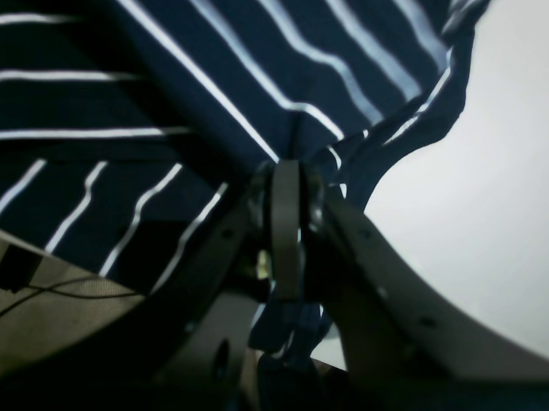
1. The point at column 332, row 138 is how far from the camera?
About 6.4 in.
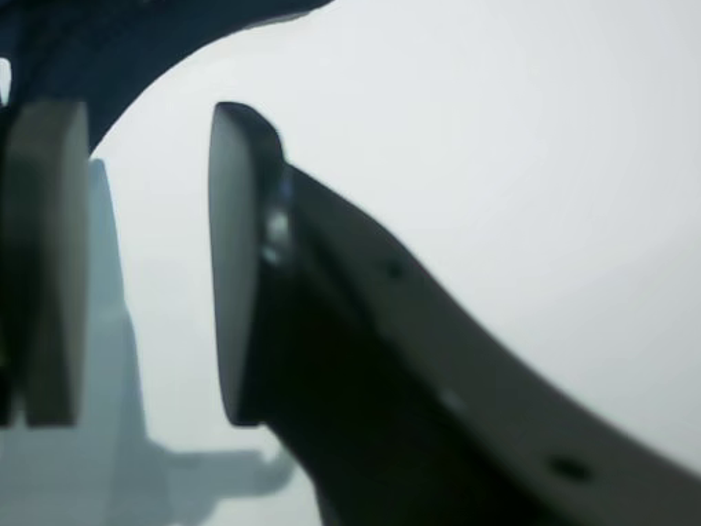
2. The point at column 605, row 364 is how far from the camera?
About 9.9 in.
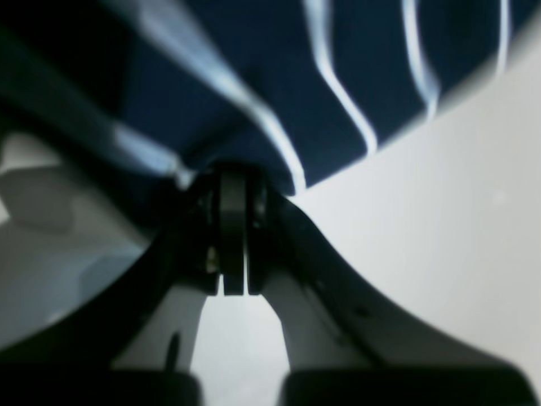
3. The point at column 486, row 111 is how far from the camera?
About 5.7 in.
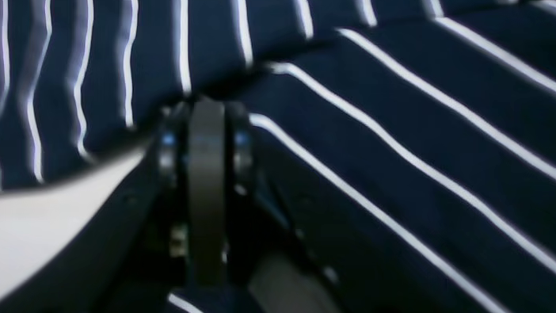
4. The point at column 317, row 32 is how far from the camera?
About 8.2 in.
